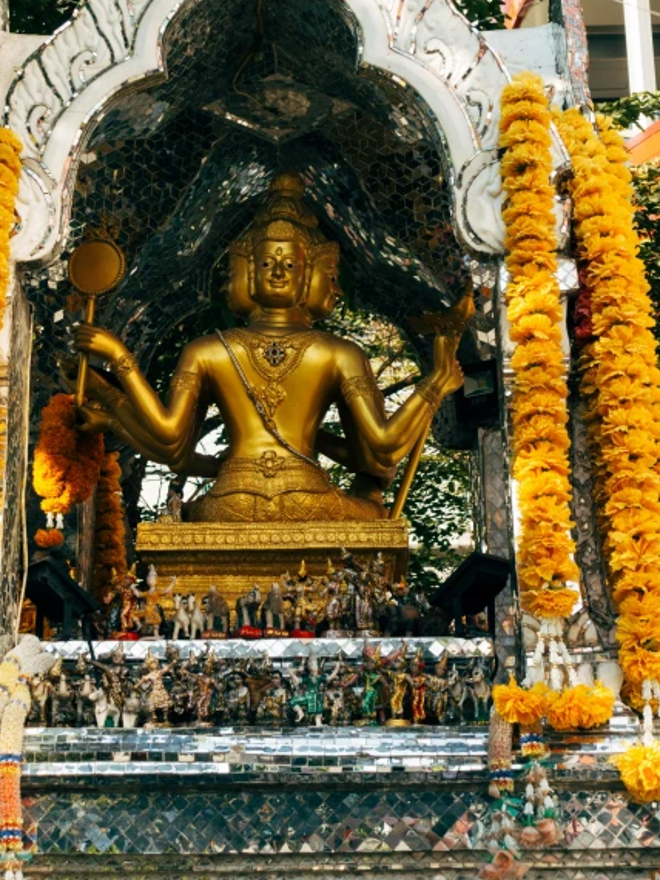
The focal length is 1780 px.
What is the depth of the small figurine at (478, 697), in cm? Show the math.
Opposite edges: (479, 666), (479, 722)
Actual span ~ 29.5 cm
Span in pixels = 722 - 666 = 56 px
Distance from the camera = focal length * actual span / span in pixels = 1780 * 29.5 / 56 = 937.7 cm
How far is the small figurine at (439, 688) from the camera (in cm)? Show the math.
Opposite edges: (438, 659), (440, 723)
Actual span ~ 33.5 cm
Span in pixels = sqrt((440 - 438)**2 + (723 - 659)**2) = 64 px
Distance from the camera = focal length * actual span / span in pixels = 1780 * 33.5 / 64 = 931.7 cm
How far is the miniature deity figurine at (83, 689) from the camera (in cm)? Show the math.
Opposite edges: (83, 653), (84, 725)
Actual span ~ 37.5 cm
Span in pixels = sqrt((84 - 83)**2 + (725 - 653)**2) = 72 px
Distance from the camera = focal length * actual span / span in pixels = 1780 * 37.5 / 72 = 927.1 cm
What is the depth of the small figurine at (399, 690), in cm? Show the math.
Opposite edges: (401, 645), (401, 727)
Actual span ~ 42.3 cm
Span in pixels = 727 - 645 = 82 px
Distance from the camera = focal length * actual span / span in pixels = 1780 * 42.3 / 82 = 918.2 cm
